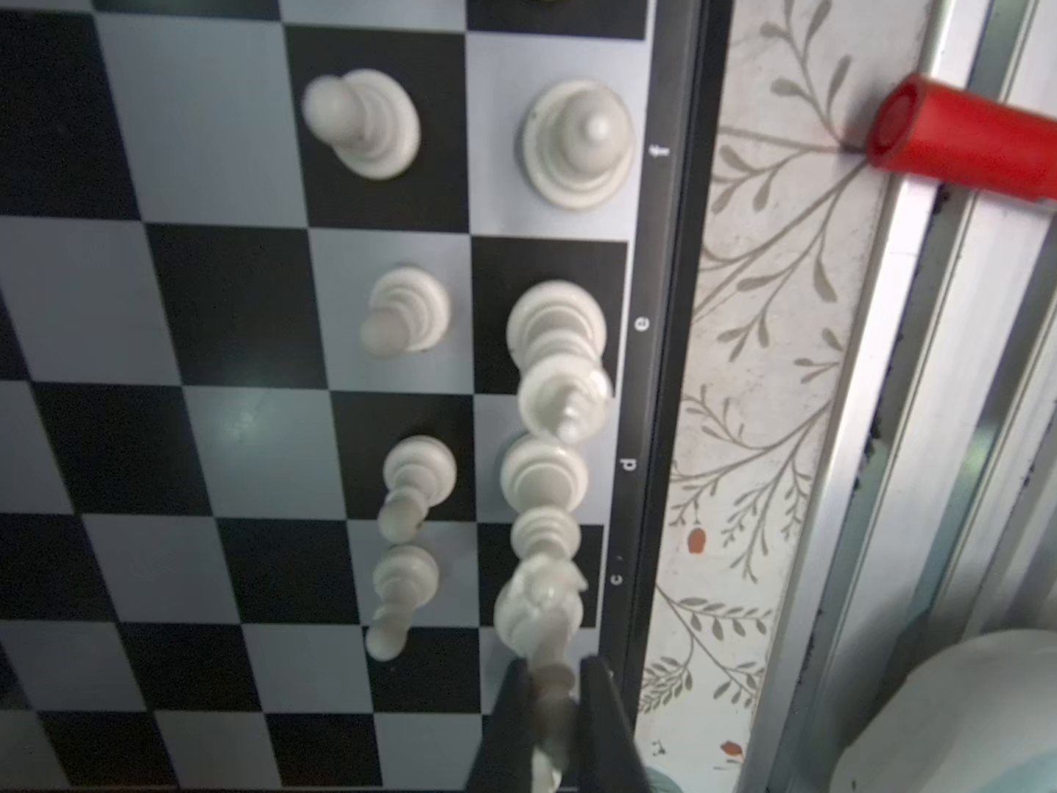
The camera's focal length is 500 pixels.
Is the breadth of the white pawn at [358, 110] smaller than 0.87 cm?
nope
